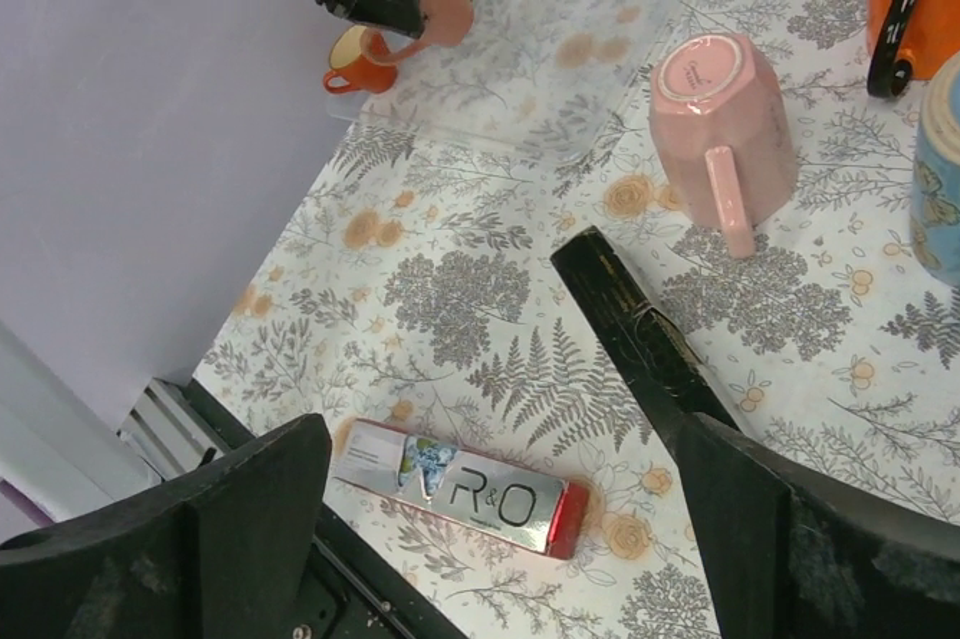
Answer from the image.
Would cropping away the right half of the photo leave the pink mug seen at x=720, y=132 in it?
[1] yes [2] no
2
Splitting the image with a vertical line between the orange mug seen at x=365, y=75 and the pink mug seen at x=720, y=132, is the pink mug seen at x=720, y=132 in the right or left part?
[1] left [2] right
2
